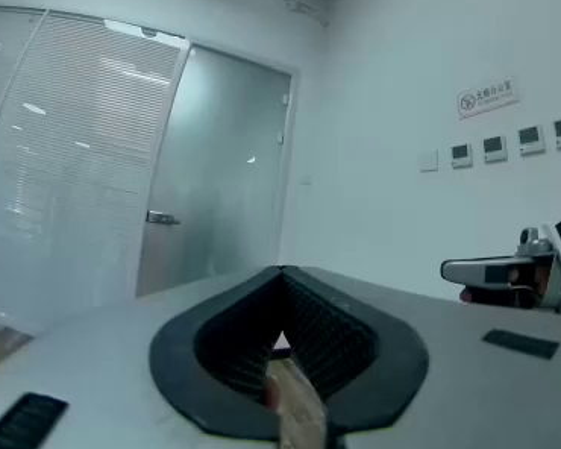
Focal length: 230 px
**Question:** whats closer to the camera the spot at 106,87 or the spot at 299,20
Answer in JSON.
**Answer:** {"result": "spot at 106,87"}

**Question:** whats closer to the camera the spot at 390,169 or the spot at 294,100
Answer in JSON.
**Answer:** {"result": "spot at 390,169"}

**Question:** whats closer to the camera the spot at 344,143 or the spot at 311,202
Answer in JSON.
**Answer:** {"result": "spot at 344,143"}

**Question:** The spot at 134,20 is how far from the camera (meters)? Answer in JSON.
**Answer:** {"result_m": 1.01}

